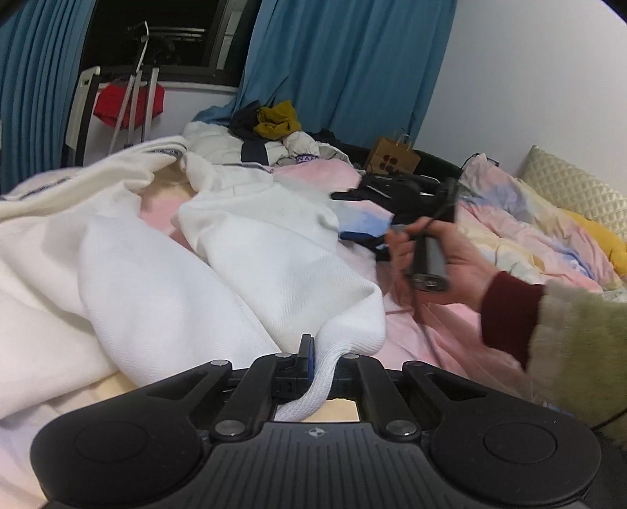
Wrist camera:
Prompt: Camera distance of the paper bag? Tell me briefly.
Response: Its depth is about 5.6 feet.

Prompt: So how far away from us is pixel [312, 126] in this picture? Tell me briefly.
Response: 5.5 feet from the camera.

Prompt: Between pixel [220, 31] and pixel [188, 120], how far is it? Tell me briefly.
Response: Straight line: 2.1 feet.

